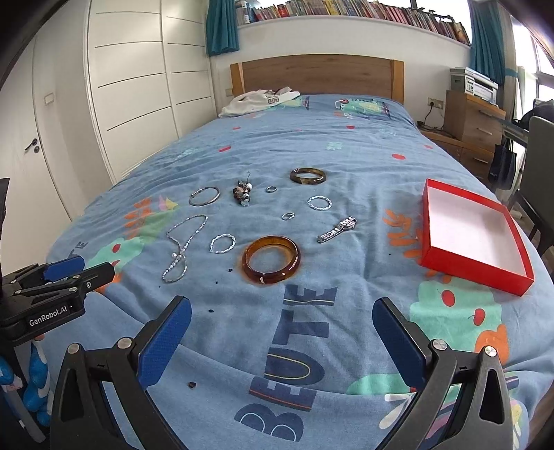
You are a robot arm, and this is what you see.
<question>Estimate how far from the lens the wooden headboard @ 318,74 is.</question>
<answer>Close to 143.7 centimeters.</answer>
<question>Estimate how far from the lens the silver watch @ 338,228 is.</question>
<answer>Close to 30.6 centimeters.</answer>
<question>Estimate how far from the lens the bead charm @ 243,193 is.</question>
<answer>Close to 41.1 centimeters.</answer>
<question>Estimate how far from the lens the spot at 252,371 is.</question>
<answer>Close to 18.2 centimeters.</answer>
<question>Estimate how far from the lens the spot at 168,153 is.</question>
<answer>Close to 78.7 centimeters.</answer>
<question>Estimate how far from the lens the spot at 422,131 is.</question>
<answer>Close to 123.7 centimeters.</answer>
